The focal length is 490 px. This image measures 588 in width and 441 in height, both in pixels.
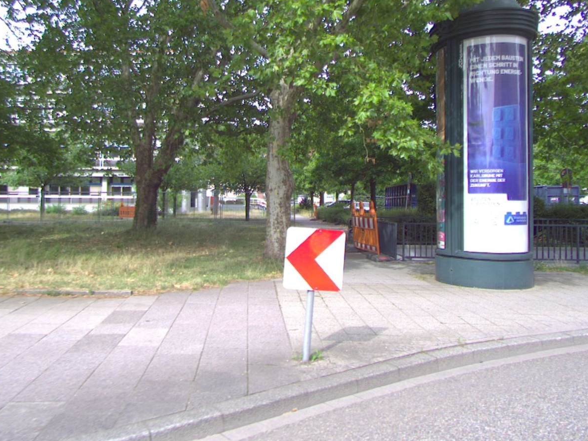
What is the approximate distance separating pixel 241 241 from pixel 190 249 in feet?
10.5

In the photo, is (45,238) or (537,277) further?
(45,238)

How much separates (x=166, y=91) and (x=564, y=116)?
13.9 m

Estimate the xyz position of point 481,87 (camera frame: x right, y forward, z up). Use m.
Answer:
(3.02, 8.45, 2.10)

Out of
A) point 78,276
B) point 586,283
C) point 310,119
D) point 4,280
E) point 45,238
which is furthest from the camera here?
point 310,119

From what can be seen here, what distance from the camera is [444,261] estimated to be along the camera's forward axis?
29.6 ft

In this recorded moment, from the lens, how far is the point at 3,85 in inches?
993

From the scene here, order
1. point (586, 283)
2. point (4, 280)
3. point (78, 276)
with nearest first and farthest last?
point (4, 280) < point (78, 276) < point (586, 283)

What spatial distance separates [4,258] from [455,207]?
349 inches

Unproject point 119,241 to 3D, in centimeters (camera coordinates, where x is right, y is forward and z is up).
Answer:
(-578, 1575, -68)

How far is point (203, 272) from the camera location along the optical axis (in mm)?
8548

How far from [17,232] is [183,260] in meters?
11.6

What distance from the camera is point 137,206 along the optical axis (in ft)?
59.7

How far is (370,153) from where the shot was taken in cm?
784

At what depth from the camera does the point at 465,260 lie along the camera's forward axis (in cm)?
865

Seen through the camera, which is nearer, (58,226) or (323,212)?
(58,226)

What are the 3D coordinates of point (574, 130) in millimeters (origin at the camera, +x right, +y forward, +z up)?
(9131, 17506, 2891)

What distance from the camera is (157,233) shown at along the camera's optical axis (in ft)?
56.8

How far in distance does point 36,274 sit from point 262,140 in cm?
471

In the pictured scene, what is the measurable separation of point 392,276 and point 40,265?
6.70 metres

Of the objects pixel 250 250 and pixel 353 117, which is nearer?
pixel 353 117

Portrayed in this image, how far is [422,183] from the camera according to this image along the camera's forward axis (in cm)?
1919

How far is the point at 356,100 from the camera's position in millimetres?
7295
